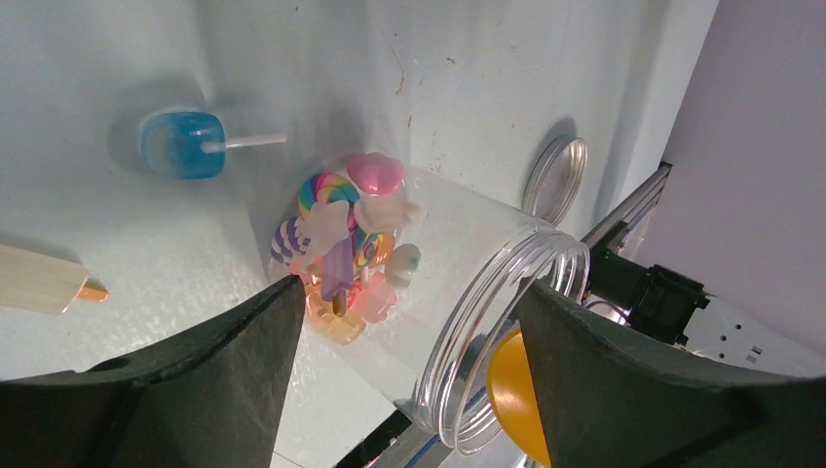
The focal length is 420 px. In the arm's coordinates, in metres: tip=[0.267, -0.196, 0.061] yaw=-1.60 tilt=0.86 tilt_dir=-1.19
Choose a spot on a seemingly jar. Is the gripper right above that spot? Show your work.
Seemingly jar: at (411, 253)
Where the gripper would land: (315, 227)
Gap right in the image ≈ 0.000 m
Gap up in the image ≈ 0.015 m (as if seen from straight overhead; perspective puts the point's pixel below the landing spot)
Image right, in the arm's axes = (cos(yaw), sin(yaw)) = (cos(-1.60), sin(-1.60)) = (-0.029, -1.000)
Image up, in the arm's axes = (-sin(yaw), cos(yaw)) = (1.000, -0.029)
Move = gap right · image right + gap up · image up = 0.000 · (-0.029, -1.000) + 0.015 · (1.000, -0.029) = (0.015, 0.000) m
New position = tip + move = (0.267, -0.196) + (0.015, 0.000) = (0.282, -0.196) m
Distance to move = √(0.015² + 0.000²) = 0.015 m
Lined up (within 0.02 m)? 0.015 < 0.02, so yes
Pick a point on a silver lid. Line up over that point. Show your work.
Silver lid: at (551, 187)
Where the gripper would land: (315, 227)
Gap right in the image ≈ 0.234 m
Gap up in the image ≈ -0.065 m (as if seen from straight overhead; perspective puts the point's pixel above the landing spot)
Image right, in the arm's axes = (cos(yaw), sin(yaw)) = (cos(-1.60), sin(-1.60)) = (-0.029, -1.000)
Image up, in the arm's axes = (-sin(yaw), cos(yaw)) = (1.000, -0.029)
Move = gap right · image right + gap up · image up = 0.234 · (-0.029, -1.000) + (-0.065) · (1.000, -0.029) = (-0.072, -0.232) m
New position = tip + move = (0.267, -0.196) + (-0.072, -0.232) = (0.195, -0.428) m
Distance to move = √((-0.072)² + (-0.232)²) = 0.243 m
Already lined up (within 0.02 m)? 0.243 ≥ 0.02, so no
